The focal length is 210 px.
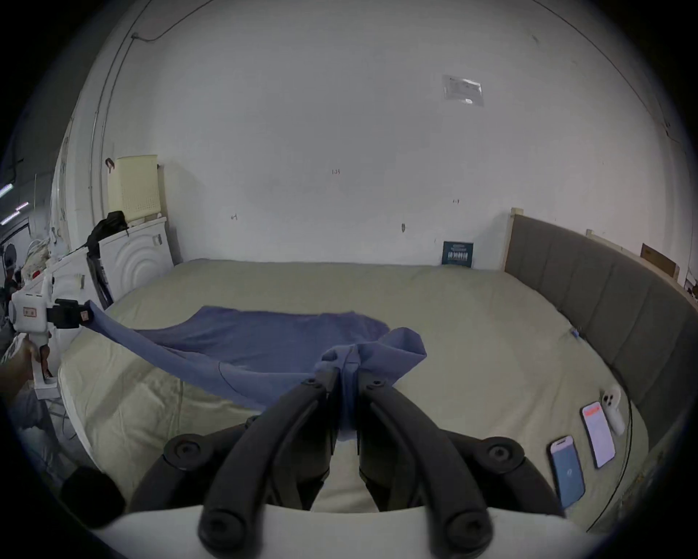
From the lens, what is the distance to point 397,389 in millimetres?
352

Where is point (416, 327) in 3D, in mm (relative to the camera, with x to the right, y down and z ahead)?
(180, 126, 520)

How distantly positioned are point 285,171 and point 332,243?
460 mm

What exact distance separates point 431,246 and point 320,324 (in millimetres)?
761

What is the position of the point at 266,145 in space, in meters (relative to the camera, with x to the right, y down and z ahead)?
(-0.443, -0.719, 0.896)

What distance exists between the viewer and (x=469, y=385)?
1.088 feet

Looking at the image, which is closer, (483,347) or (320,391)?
(320,391)

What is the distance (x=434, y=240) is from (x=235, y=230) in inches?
45.04

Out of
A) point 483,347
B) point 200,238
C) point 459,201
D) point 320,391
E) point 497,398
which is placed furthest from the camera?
point 200,238

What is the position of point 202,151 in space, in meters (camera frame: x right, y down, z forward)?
(-0.931, -0.813, 0.922)

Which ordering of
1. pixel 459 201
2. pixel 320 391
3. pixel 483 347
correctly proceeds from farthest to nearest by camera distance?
pixel 459 201 → pixel 483 347 → pixel 320 391

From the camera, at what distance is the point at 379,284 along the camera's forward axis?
789 mm

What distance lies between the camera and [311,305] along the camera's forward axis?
64.6 centimetres

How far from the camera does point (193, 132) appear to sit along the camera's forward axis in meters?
0.865

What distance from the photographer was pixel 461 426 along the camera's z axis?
25.9cm

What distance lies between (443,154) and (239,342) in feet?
3.703

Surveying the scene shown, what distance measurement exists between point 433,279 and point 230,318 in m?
0.767

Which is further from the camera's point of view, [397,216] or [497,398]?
[397,216]

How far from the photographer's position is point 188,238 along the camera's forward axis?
118.3cm

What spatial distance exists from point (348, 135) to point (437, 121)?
44.8 cm

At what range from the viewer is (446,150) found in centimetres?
81.1

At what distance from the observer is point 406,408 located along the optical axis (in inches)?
2.60

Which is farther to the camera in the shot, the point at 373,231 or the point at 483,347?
the point at 373,231
